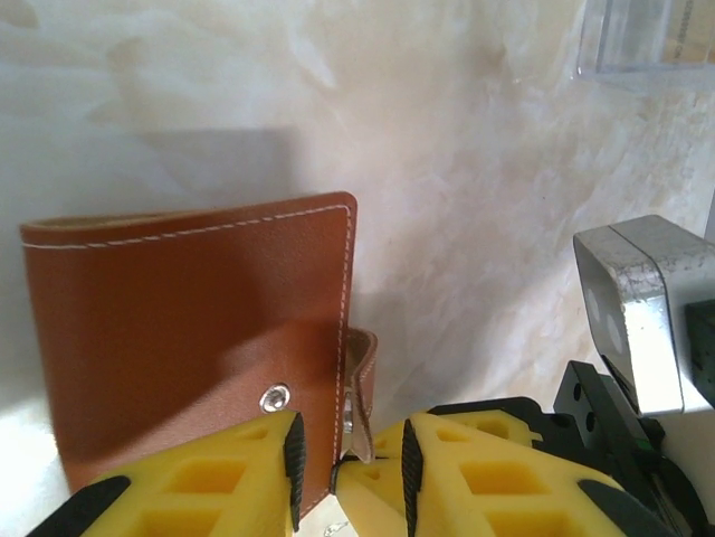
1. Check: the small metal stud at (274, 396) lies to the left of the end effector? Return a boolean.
True
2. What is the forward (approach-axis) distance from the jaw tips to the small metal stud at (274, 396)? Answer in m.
0.029 metres
